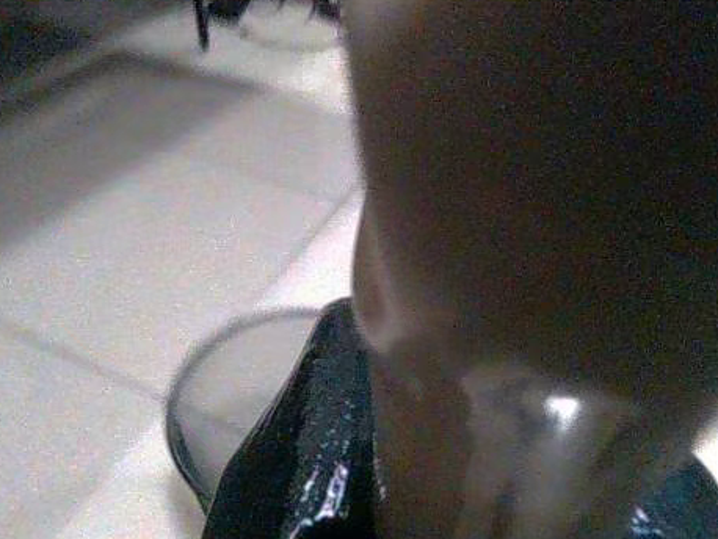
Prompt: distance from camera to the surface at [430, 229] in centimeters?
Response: 6.9 centimeters.

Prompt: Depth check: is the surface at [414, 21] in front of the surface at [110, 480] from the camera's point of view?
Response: Yes.

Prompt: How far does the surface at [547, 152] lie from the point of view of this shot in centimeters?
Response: 6.1 centimeters.

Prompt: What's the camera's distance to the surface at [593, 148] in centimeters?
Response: 5.9 centimeters.

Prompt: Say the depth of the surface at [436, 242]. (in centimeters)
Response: 6.9 centimeters.

